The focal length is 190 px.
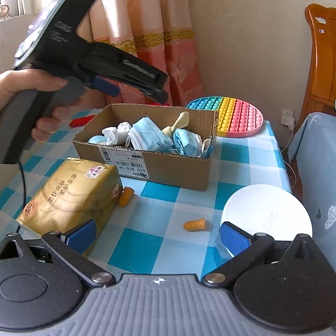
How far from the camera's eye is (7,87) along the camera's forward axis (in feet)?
0.355

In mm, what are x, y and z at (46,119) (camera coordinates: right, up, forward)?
(-116, 48, 154)

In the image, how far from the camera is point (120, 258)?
215 mm

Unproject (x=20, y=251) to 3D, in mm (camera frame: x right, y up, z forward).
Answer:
(-63, -35, 58)

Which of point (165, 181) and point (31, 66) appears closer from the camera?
point (31, 66)

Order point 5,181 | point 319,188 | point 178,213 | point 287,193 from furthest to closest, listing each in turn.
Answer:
point 319,188 > point 5,181 > point 178,213 > point 287,193

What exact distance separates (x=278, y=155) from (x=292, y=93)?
0.886 metres

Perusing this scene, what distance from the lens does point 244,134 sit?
0.389 meters

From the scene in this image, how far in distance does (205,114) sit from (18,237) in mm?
333

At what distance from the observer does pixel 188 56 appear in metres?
0.859

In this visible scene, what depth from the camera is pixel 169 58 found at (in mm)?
685

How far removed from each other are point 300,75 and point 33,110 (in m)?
1.224

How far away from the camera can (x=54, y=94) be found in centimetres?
15.3

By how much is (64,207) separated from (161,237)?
0.415ft

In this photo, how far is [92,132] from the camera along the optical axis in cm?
34.6

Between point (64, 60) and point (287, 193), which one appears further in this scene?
point (287, 193)

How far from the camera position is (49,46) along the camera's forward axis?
0.354ft
